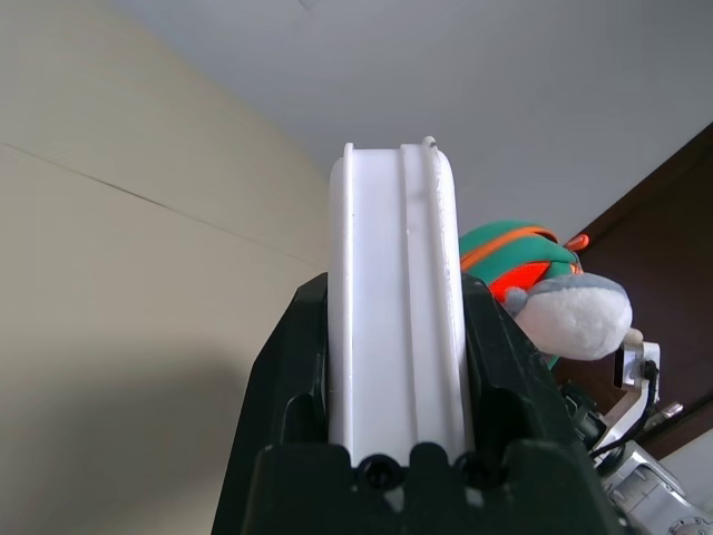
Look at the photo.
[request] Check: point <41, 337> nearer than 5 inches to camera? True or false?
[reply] false
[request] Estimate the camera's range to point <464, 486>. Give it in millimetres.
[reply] 60 millimetres
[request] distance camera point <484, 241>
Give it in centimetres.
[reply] 40.9 centimetres
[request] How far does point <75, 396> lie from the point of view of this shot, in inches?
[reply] 8.6 inches
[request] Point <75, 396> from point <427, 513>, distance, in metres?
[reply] 0.223 metres
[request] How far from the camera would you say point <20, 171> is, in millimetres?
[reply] 298 millimetres
